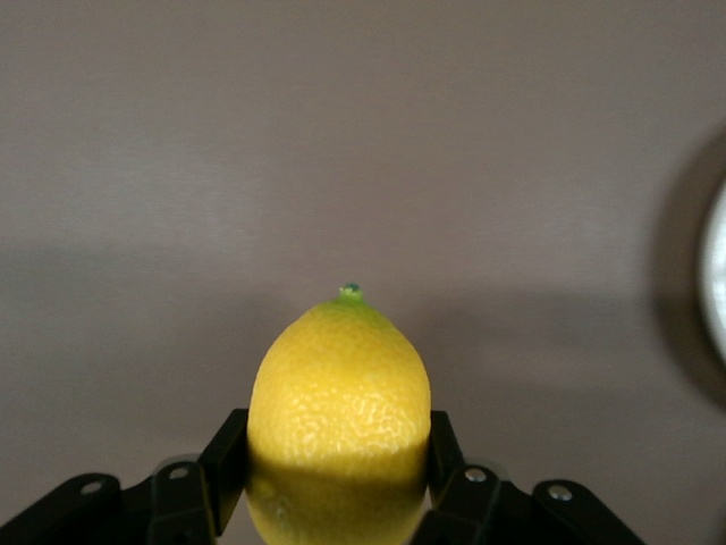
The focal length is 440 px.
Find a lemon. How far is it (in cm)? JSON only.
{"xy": [338, 425], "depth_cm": 12.0}
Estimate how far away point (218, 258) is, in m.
0.253
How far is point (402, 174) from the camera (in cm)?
25.1
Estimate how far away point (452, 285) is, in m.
0.254
